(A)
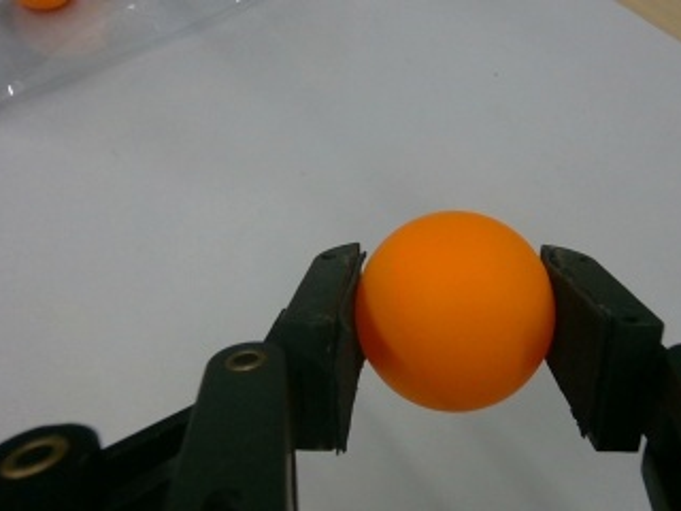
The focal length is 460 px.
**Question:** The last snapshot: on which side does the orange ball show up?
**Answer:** Right.

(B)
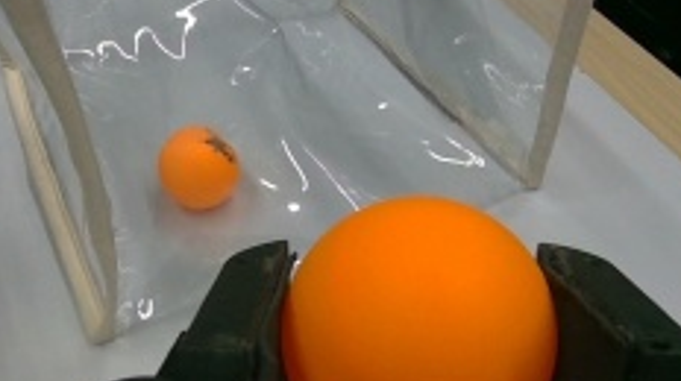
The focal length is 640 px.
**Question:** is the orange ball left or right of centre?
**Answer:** Left.

